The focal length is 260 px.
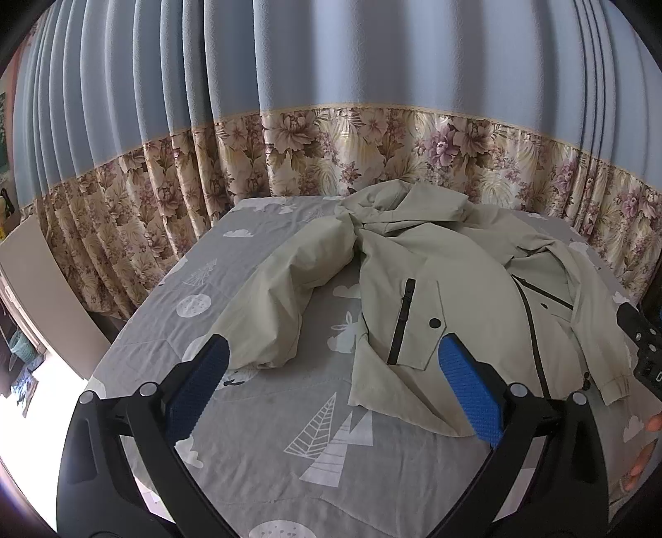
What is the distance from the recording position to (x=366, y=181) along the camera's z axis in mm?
661

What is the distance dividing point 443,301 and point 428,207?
0.198 metres

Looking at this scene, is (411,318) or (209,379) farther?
(411,318)

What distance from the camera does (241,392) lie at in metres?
0.247

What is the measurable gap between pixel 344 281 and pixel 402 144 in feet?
1.639

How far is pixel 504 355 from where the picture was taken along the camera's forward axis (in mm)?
228

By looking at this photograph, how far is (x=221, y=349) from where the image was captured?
9.9cm

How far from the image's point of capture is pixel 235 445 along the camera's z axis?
0.642 feet

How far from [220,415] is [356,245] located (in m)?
0.318

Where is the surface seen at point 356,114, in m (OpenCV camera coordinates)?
(0.064, -0.369, 0.547)

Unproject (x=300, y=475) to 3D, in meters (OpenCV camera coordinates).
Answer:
(-0.028, 0.192, 0.173)

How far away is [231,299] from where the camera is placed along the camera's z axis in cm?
37.2

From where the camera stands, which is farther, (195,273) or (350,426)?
(195,273)

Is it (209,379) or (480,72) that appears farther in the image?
(480,72)

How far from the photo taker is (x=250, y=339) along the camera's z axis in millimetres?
255

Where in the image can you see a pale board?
(45, 298)

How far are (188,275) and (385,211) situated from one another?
39.0cm

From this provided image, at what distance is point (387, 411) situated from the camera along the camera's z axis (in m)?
0.193
